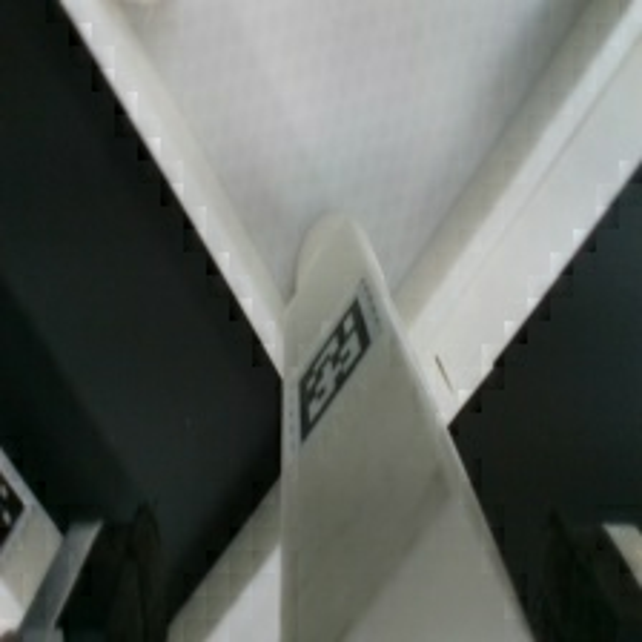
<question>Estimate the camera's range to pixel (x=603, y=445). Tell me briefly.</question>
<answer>Pixel (x=603, y=445) has a depth from the camera of 21.4 centimeters.</answer>
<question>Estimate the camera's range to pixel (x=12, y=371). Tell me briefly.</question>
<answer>Pixel (x=12, y=371) has a depth from the camera of 18.6 centimeters.</answer>
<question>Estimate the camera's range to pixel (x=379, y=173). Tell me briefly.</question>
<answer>Pixel (x=379, y=173) has a depth from the camera of 18.2 centimeters.</answer>
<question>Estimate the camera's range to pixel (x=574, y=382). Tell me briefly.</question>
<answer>Pixel (x=574, y=382) has a depth from the camera of 20.7 centimeters.</answer>
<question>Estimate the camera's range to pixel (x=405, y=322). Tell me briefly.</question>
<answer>Pixel (x=405, y=322) has a depth from the camera of 17.3 centimeters.</answer>
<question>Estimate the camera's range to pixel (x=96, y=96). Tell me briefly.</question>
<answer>Pixel (x=96, y=96) has a depth from the camera of 17.0 centimeters.</answer>
